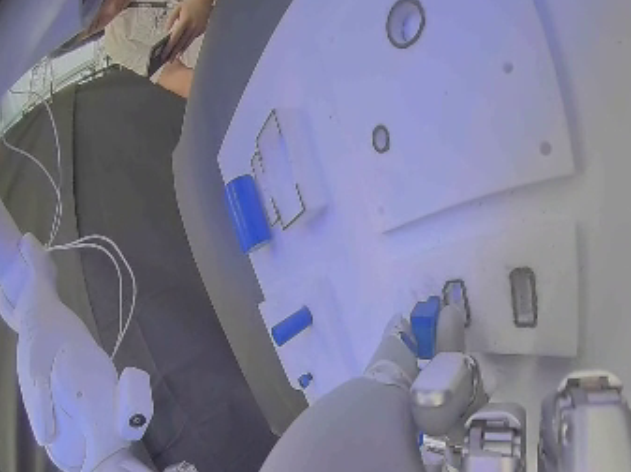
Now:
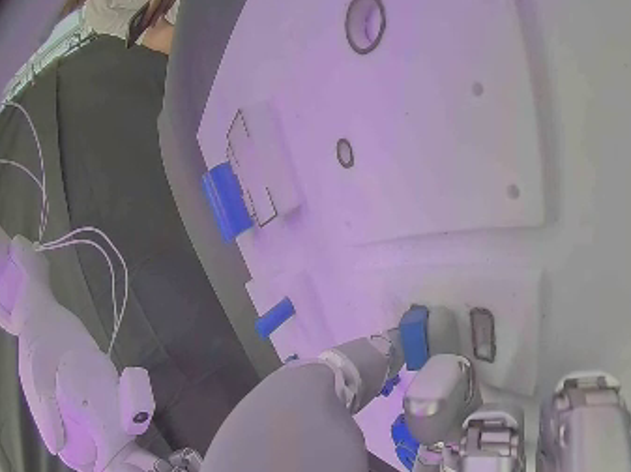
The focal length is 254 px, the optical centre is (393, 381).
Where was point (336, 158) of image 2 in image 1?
[371, 145]
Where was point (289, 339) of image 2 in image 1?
[302, 353]
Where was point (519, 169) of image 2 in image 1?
[548, 129]
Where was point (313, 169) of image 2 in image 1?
[343, 163]
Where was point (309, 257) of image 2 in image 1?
[332, 259]
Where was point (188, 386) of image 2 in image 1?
[188, 427]
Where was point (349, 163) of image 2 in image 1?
[384, 148]
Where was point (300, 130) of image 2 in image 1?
[332, 128]
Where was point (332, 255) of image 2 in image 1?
[358, 250]
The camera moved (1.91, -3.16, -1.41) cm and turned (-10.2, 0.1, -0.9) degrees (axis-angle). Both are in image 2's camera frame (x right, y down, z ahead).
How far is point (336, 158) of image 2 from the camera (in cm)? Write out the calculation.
In image 1: (371, 145)
Lens distortion: too large to triangulate
Depth ≈ 11.3 cm
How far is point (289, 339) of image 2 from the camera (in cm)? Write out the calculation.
In image 1: (302, 353)
Lens distortion: too large to triangulate
Depth ≈ 27.7 cm
